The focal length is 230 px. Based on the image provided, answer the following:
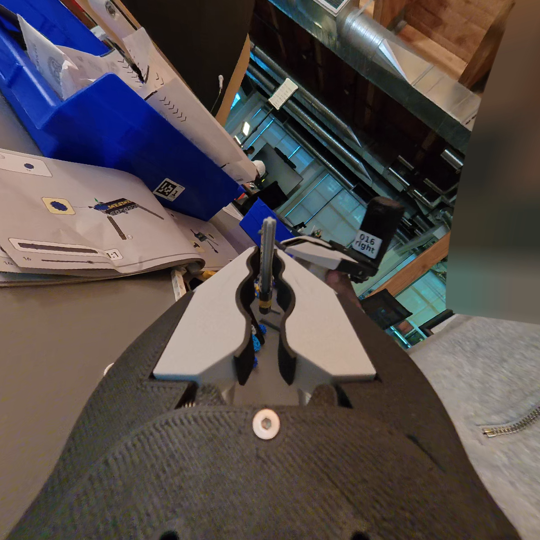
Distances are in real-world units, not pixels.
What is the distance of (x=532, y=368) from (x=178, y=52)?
0.648 m

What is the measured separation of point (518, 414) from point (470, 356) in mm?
88

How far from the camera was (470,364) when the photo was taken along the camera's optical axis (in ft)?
0.909

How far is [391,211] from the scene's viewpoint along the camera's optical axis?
28.9 centimetres

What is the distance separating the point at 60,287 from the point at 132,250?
2.44 inches

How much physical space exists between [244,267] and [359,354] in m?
0.064

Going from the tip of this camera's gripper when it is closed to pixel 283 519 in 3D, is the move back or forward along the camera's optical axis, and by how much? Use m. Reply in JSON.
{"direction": "back", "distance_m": 0.114}

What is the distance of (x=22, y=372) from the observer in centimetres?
9.7

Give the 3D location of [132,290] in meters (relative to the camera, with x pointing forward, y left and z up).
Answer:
(0.179, 0.109, -0.016)

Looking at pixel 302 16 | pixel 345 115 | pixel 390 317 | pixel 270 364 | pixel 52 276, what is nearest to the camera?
pixel 52 276

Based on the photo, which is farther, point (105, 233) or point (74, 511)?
point (105, 233)

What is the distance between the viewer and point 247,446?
4.7 centimetres

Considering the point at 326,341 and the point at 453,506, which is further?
the point at 326,341

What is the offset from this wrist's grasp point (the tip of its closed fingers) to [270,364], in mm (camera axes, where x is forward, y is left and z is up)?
(109, -1, -123)

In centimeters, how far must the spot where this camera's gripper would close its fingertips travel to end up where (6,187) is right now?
18.2

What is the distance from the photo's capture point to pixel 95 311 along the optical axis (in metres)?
0.143

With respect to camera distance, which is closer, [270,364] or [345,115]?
[270,364]

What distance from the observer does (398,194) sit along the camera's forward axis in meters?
4.867

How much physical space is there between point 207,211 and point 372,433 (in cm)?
42.9

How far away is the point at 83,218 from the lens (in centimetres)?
18.2

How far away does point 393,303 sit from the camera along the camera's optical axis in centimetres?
242.5

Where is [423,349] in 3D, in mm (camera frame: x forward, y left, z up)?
(345, -234, -121)

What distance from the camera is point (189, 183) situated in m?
0.340

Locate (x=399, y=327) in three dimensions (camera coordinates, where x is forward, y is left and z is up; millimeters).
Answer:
(4781, -2739, -1214)

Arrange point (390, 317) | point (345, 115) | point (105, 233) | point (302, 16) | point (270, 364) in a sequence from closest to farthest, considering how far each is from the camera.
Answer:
point (105, 233) → point (270, 364) → point (390, 317) → point (302, 16) → point (345, 115)

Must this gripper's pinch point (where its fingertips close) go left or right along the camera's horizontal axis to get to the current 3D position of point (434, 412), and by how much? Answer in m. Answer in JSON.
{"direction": "right", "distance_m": 0.041}

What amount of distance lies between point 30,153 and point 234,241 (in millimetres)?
357
